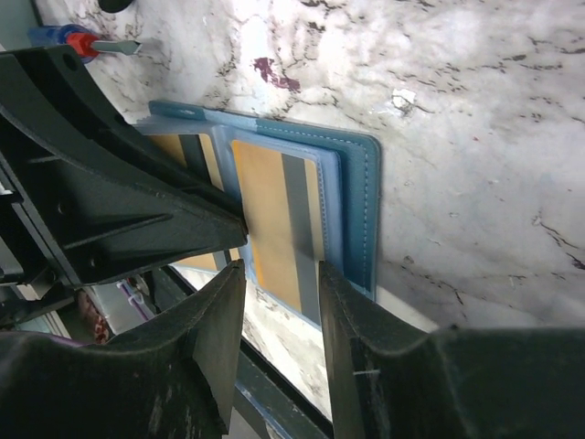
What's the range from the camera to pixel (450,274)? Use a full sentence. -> The z-distance from the camera to pixel (450,274) is 120mm.
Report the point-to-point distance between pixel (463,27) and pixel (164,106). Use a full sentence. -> In the real scene, pixel (463,27) and pixel (164,106) are separated by 170mm, point to point.
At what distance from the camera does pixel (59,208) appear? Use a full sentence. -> In camera coordinates, pixel (59,208) has a depth of 157mm.
